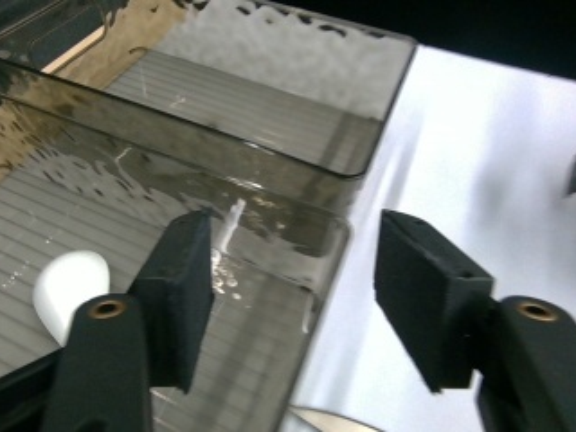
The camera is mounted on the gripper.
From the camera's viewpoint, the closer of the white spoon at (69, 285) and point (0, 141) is the white spoon at (69, 285).
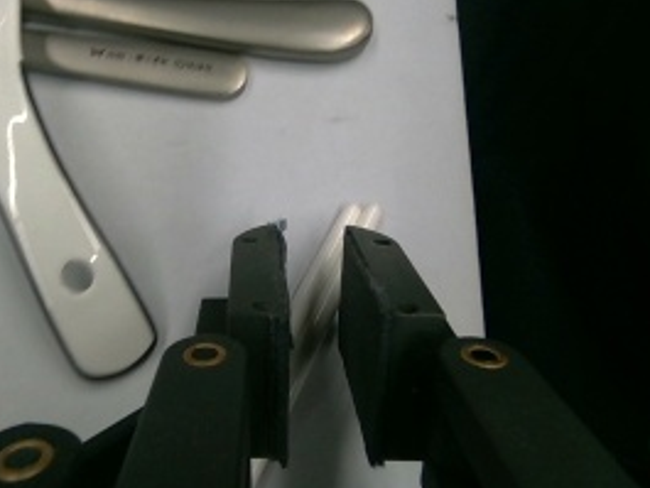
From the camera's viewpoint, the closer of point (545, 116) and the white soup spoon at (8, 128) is the white soup spoon at (8, 128).
